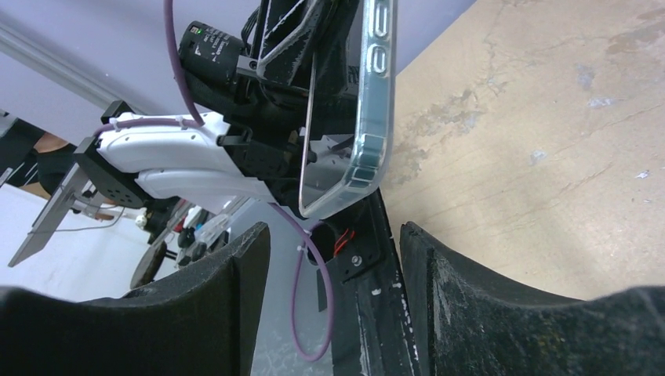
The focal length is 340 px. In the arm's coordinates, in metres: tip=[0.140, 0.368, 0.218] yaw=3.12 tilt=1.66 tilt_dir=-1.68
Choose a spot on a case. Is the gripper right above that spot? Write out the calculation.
Case: at (367, 134)
Spot straight below the gripper: (335, 228)
Error right in the picture ≈ 0.051 m
Error up in the picture ≈ -0.021 m, after correcting for the viewing angle (in raw pixels, the point is above the landing spot)
Picture right, in the arm's axes = (cos(yaw), sin(yaw)) = (cos(3.12), sin(3.12)) = (-1.000, 0.022)
Picture up, in the arm's axes = (-sin(yaw), cos(yaw)) = (-0.022, -1.000)
Move = error right × picture right + error up × picture up = 0.051 × (-1.000, 0.022) + (-0.021) × (-0.022, -1.000) = (-0.051, 0.022) m
New position = tip + move = (0.140, 0.368) + (-0.051, 0.022) = (0.089, 0.390) m
Distance to move = √((-0.051)² + 0.022²) = 0.056 m
Lined up (within 0.02 m)? 0.056 ≥ 0.02, so no
